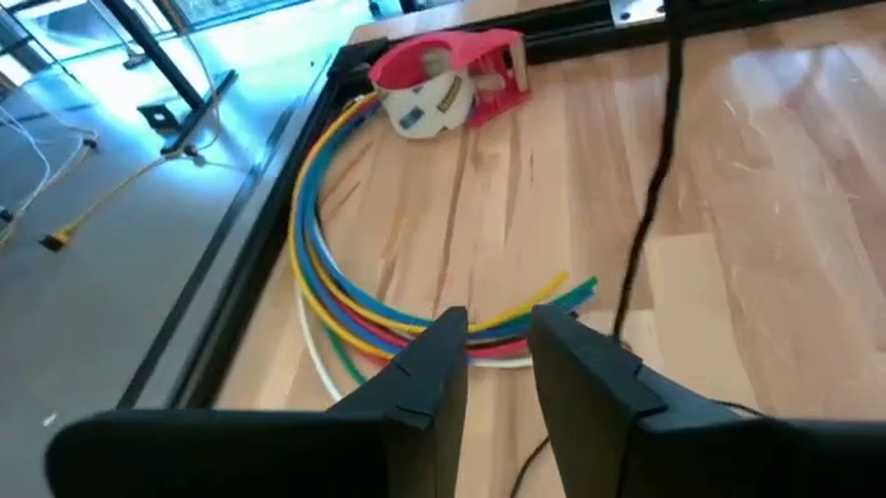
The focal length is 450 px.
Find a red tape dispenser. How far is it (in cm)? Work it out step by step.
Pixel: (450, 78)
Edges: (381, 95), (525, 64)
Apparent size = √((525 − 381)² + (95 − 64)²) = 147 px
Real size ≈ 12.6 cm
Distance from the camera = focal length × real size / apparent size = 450 × 12.6 / 147 = 38.6 cm
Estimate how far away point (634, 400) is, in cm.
6.0
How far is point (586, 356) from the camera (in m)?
0.07
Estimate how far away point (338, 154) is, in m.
0.43
